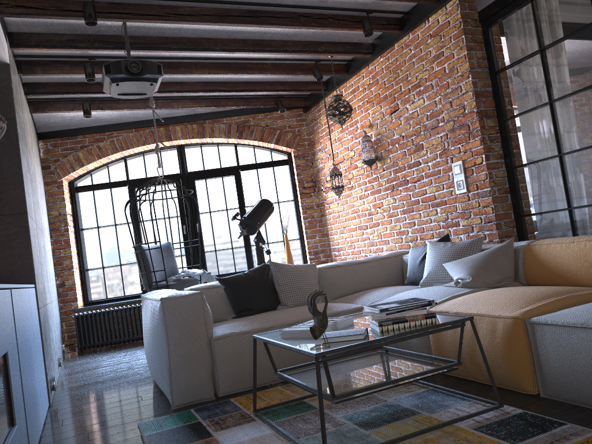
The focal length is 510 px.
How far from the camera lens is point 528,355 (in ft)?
7.57

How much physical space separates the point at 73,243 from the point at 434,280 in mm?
4691

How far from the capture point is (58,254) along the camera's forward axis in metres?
6.28

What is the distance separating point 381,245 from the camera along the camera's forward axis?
539 centimetres

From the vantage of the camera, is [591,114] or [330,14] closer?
[591,114]

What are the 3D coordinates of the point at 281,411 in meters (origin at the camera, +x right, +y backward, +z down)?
(-0.07, -2.58, 0.94)

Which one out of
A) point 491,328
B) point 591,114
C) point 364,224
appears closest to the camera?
point 491,328

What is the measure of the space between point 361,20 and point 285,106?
84.4 inches

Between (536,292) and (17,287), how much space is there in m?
2.63

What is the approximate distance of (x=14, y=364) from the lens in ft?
7.24

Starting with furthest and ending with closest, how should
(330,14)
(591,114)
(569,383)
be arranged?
(330,14), (591,114), (569,383)

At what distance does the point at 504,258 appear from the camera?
3225 millimetres

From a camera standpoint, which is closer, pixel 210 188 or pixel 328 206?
pixel 328 206

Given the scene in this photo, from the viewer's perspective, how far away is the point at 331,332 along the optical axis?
216cm

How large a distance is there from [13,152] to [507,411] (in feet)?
11.3

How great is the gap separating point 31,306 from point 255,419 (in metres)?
1.63

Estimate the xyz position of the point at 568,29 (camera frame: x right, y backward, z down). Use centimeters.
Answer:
(179, -337, -129)

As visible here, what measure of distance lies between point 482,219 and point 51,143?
5.16m

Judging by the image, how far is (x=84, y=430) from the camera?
9.18 feet

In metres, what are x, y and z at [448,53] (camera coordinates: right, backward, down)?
(1.23, -4.14, -1.39)

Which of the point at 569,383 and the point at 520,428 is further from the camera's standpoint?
the point at 569,383

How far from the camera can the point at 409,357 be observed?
2.53 m

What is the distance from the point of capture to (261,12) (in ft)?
13.3
